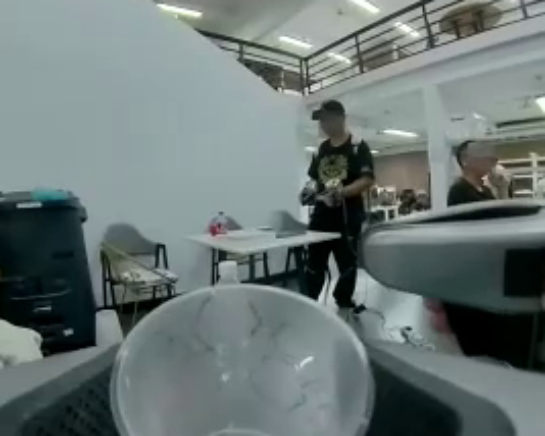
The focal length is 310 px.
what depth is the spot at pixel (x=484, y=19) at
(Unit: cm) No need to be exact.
Around 355 cm
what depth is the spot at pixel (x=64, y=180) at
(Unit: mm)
Around 2030 mm
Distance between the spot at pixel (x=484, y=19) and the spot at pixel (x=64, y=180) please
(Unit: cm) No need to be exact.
Around 557 cm
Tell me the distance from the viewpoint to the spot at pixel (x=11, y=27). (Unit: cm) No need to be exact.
Around 164 cm
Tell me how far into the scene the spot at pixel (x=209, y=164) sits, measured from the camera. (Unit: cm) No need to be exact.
Around 288 cm
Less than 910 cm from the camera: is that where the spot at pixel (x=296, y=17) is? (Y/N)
Y
